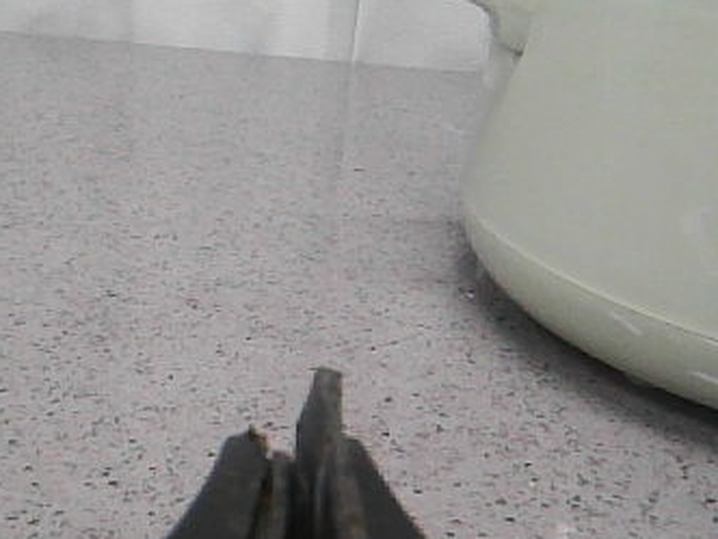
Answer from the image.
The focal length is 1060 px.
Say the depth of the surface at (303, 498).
11.3 cm
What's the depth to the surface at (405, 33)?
77.1 cm
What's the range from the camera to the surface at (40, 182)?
46.4 cm
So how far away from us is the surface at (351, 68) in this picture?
74.9 cm
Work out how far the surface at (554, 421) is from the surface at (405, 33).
50.6 cm
